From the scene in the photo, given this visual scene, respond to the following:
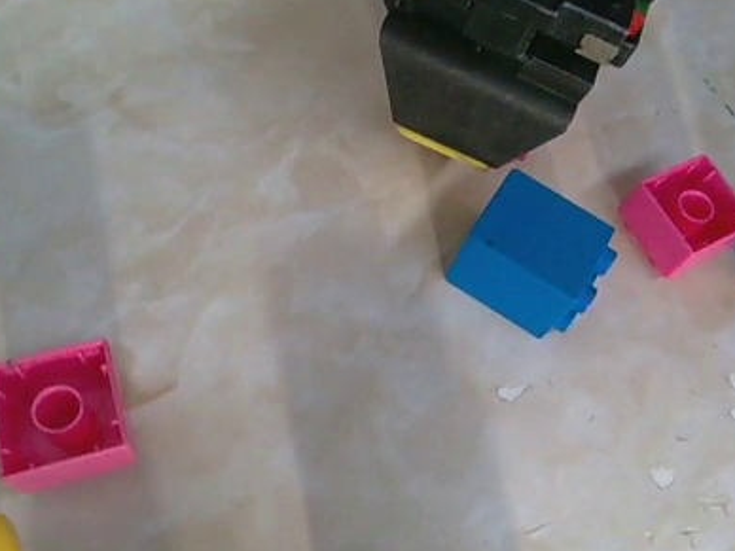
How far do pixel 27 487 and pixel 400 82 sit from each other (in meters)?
0.15

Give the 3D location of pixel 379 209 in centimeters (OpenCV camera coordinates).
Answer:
(0.4, -2.3, 26.3)

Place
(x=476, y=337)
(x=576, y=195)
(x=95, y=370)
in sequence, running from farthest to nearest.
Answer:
(x=576, y=195)
(x=476, y=337)
(x=95, y=370)

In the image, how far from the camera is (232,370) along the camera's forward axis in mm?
230

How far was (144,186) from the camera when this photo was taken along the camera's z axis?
10.03 inches

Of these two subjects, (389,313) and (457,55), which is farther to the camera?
(389,313)

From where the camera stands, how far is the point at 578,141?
0.29m

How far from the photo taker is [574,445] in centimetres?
23.3

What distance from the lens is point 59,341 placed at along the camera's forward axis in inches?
8.94

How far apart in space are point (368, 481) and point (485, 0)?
13.6 centimetres

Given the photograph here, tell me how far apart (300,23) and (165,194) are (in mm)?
93

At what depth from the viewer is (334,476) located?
0.720 feet

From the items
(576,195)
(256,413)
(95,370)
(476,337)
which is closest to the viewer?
(95,370)

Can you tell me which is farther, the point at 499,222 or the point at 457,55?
the point at 499,222

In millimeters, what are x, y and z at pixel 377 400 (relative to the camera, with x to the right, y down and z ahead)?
(3, 39, 231)

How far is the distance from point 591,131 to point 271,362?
15.6 cm

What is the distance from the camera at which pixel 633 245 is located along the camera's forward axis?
10.61 inches

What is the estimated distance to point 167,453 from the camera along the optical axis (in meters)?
0.22

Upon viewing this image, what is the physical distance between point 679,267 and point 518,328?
60mm

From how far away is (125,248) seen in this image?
0.24 m

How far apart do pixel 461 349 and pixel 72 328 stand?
12.2cm

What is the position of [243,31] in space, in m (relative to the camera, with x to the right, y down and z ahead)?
(-0.048, -0.094, 0.290)

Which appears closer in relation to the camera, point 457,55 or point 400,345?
point 457,55
